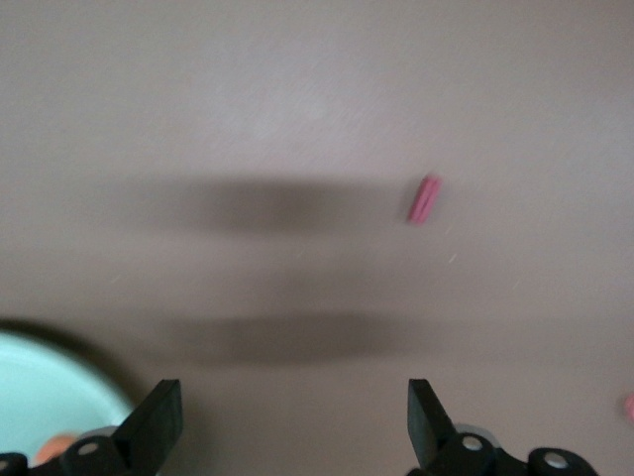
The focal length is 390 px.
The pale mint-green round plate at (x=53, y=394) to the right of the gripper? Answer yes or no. No.
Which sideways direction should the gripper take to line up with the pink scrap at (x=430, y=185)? Right.
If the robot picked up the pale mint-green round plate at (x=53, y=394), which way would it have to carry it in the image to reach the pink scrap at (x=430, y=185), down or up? Up.
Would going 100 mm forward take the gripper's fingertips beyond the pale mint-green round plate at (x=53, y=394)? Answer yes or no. Yes.
